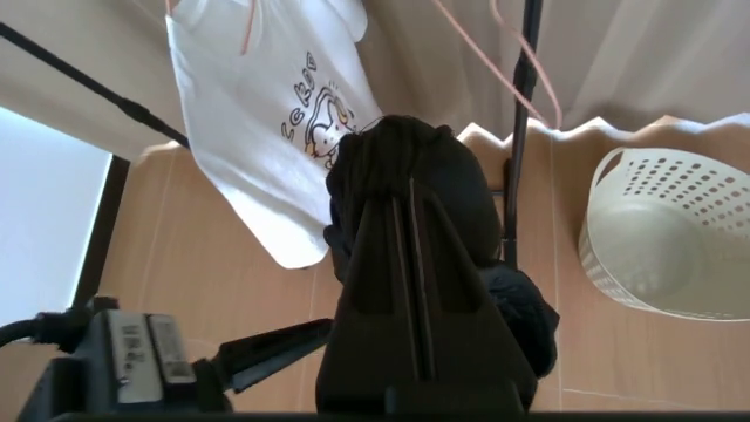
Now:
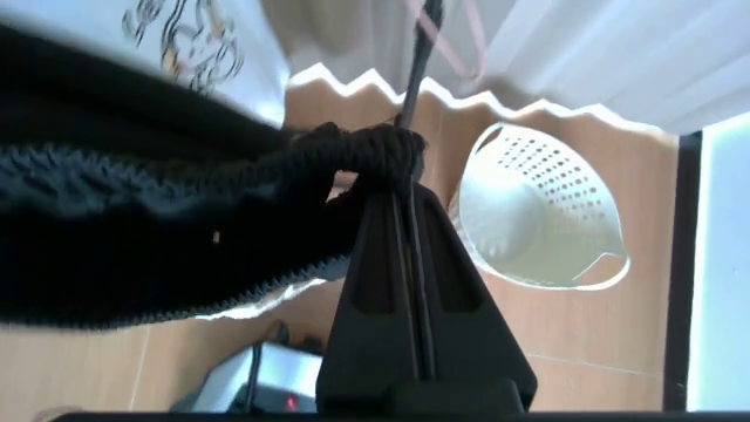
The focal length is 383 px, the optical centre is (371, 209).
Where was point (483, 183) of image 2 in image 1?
[613, 215]
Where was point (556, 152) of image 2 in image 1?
[696, 167]
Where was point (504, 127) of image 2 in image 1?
[625, 151]
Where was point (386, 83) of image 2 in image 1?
[488, 133]
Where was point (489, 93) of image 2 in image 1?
[599, 119]
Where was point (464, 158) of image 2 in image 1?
[585, 193]
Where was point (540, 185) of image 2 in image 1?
[686, 206]
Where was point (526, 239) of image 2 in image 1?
[683, 269]
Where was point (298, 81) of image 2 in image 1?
hidden
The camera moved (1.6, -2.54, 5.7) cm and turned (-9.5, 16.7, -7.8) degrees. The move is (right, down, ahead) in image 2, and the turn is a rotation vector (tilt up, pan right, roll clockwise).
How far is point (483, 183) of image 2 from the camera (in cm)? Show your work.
Match in image 1: (613, 215)
Lens distortion: small
Without the rotation = (613, 215) rotated by (9.5, -16.7, 7.8) degrees = (480, 176)
Parallax in y = 176 − 183 = -7 px, too small to triangulate
Estimated depth ≈ 115.7 cm
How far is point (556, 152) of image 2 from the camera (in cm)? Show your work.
Match in image 1: (696, 167)
Lens distortion: small
Without the rotation = (696, 167) rotated by (9.5, -16.7, 7.8) degrees = (549, 145)
Parallax in x = 549 − 556 = -7 px, too small to triangulate
Estimated depth ≈ 97.2 cm
